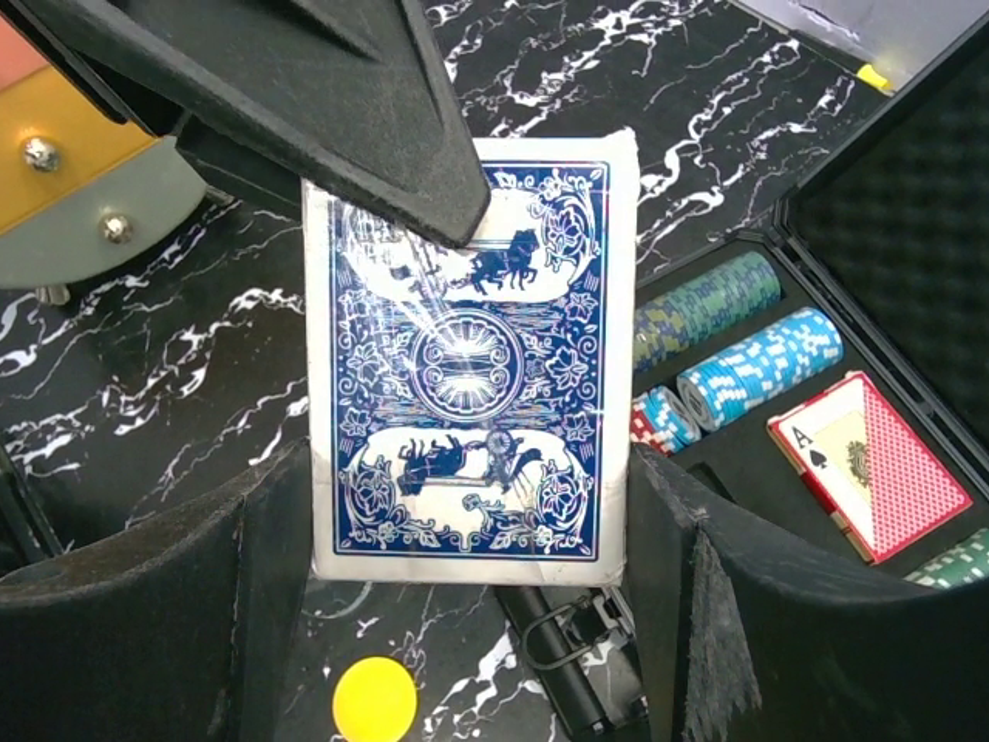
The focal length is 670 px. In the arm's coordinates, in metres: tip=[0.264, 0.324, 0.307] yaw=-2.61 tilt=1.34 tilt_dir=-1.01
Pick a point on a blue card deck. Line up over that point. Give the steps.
Blue card deck: pixel (469, 340)
Spot straight below the gripper: (469, 457)
Error right in the image ≈ 0.004 m
Error up in the image ≈ 0.014 m
Image right, in the arm's axes = (cos(yaw), sin(yaw)) = (cos(-2.61), sin(-2.61)) = (-0.862, -0.507)
Image up, in the arm's axes = (-sin(yaw), cos(yaw)) = (0.507, -0.862)
Move = error right * image right + error up * image up = 0.004 * (-0.862, -0.507) + 0.014 * (0.507, -0.862) = (0.004, -0.014) m
Target = tip + move = (0.264, 0.324) + (0.004, -0.014) = (0.268, 0.310) m
Distance to move = sqrt(0.004^2 + (-0.014)^2) = 0.015 m
Lined up to begin with (within 0.02 m)? 0.015 < 0.02, so yes
